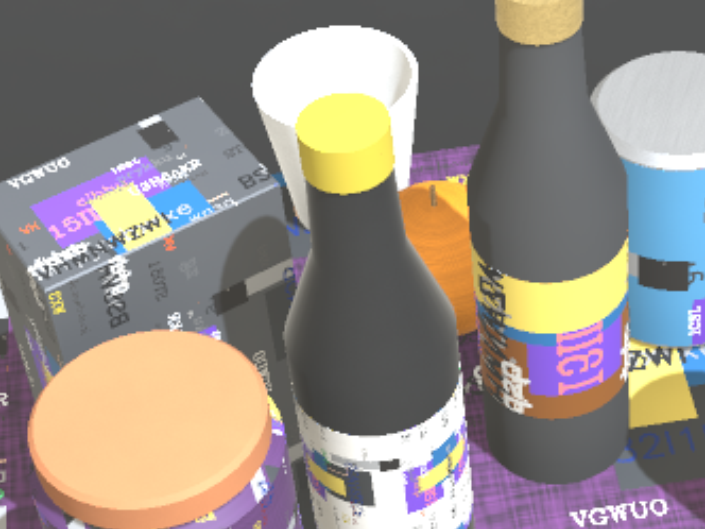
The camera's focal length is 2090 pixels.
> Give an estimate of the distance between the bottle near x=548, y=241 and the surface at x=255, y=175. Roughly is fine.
Around 11 cm
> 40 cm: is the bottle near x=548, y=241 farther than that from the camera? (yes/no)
Yes
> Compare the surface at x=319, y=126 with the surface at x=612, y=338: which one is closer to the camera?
The surface at x=319, y=126
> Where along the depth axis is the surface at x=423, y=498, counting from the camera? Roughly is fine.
Around 75 cm
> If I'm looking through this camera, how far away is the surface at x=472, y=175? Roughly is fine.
Around 77 cm
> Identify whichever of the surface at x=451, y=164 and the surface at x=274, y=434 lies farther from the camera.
The surface at x=451, y=164
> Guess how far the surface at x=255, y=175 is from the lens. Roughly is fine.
Around 75 cm
